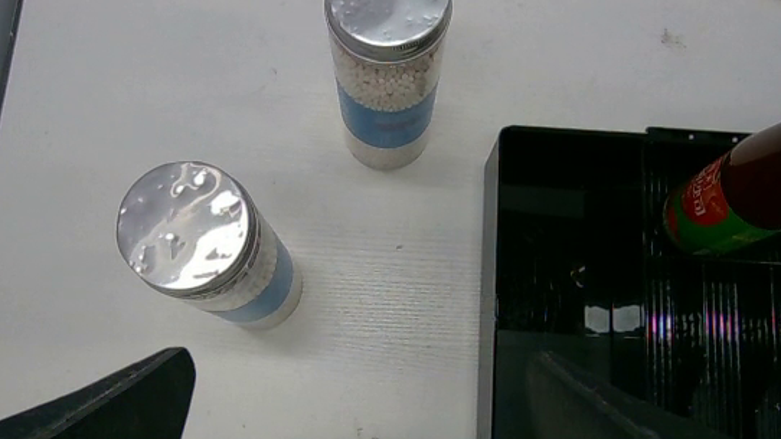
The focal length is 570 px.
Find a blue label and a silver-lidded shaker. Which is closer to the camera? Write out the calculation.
Blue label: at (378, 128), depth ≈ 32.7 cm
Silver-lidded shaker: at (195, 238), depth ≈ 23.2 cm
Compare the depths: 23.2 < 32.7
Closer: silver-lidded shaker
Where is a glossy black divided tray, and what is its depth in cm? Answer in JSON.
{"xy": [729, 341], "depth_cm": 36.3}
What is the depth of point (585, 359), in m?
0.368
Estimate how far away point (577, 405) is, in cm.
11.3
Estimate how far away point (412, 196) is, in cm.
38.8
